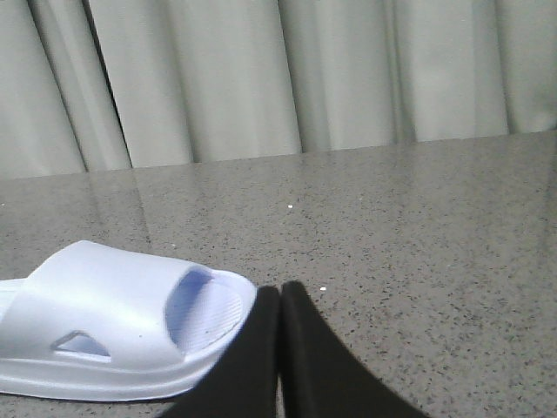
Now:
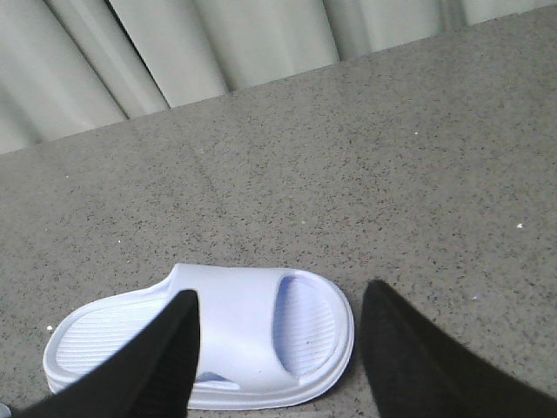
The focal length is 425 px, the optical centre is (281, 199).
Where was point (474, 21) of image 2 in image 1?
[422, 139]
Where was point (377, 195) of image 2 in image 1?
[314, 236]
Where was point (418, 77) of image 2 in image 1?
[368, 166]
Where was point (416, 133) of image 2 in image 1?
[360, 199]
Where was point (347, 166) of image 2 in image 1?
[291, 215]
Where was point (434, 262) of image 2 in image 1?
[361, 286]
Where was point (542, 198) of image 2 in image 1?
[472, 247]
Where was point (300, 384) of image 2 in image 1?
[185, 361]
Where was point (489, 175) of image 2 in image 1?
[423, 229]
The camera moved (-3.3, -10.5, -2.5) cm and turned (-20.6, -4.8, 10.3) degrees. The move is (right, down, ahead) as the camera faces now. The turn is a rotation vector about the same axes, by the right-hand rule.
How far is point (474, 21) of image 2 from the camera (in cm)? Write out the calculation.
Match in image 1: (422, 139)
Lens distortion: small
Corrected for the turn = (422, 139) rotated by (20.6, 4.8, -10.3) degrees = (456, -72)
Disparity in y = -72 - 21 = -93 px
Pixels from centre = -72 - 199 = -271 px
Depth = (focal length * move down - pixels from centre * move ahead) / disparity = (425 * (-10.5) - (-271) * (-2.5)) / (-93) = (-4462.5 - 677.5) / (-93) = -5140 / (-93) = 55.3 cm
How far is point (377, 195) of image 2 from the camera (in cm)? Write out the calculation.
Match in image 1: (314, 236)
Lens distortion: small
Corrected for the turn = (314, 236) rotated by (20.6, 4.8, -10.3) degrees = (344, 70)
Disparity in y = 70 - 195 = -125 px
Pixels from centre = 70 - 199 = -129 px
Depth = (focal length * move down - pixels from centre * move ahead) / disparity = (425 * (-10.5) - (-129) * (-2.5)) / (-125) = (-4462.5 - 322.5) / (-125) = -4785 / (-125) = 38.3 cm
